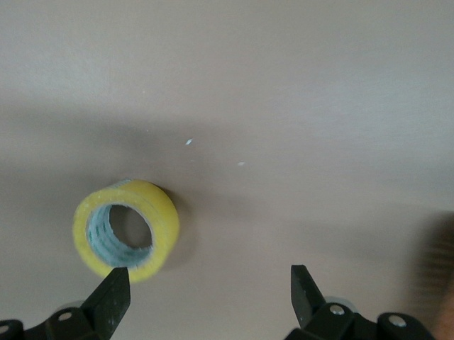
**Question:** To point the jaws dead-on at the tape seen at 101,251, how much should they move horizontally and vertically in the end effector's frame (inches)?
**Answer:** left: 5.3 inches, down: 2.0 inches

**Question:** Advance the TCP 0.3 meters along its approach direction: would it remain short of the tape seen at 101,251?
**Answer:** no

